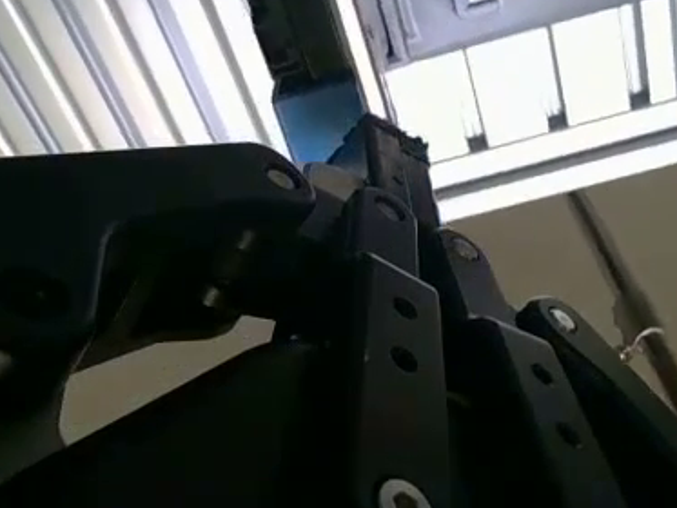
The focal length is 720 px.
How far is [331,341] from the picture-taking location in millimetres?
88

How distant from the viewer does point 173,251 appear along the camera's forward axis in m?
0.095

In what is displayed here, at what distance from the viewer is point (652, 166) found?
350mm

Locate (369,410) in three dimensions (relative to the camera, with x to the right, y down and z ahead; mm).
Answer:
(3, 16, 73)

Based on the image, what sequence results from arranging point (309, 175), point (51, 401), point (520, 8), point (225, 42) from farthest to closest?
point (225, 42) → point (520, 8) → point (309, 175) → point (51, 401)

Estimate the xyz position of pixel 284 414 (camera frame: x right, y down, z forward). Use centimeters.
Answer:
(-0.6, 1.7, 7.7)

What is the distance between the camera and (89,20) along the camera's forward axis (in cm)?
31.3

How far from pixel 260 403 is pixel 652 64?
1.001 ft

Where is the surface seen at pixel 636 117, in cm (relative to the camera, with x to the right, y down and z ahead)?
(14.4, -6.6, 33.6)

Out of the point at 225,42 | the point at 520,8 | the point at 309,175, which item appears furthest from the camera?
the point at 225,42

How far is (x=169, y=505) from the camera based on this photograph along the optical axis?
0.207 feet

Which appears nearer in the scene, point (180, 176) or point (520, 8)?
point (180, 176)

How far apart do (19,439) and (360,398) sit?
3.3 centimetres

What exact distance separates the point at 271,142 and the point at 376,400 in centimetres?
28.2

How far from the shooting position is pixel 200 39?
0.317 metres

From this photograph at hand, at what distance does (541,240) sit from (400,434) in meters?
1.129

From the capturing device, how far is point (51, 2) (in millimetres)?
308

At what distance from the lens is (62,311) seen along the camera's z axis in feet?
0.236

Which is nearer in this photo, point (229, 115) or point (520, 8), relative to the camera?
point (520, 8)

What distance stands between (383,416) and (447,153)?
28.9cm

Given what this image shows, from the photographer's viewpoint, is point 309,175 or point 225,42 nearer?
point 309,175

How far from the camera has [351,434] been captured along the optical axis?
0.227ft

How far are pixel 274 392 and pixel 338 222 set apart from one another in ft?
0.126
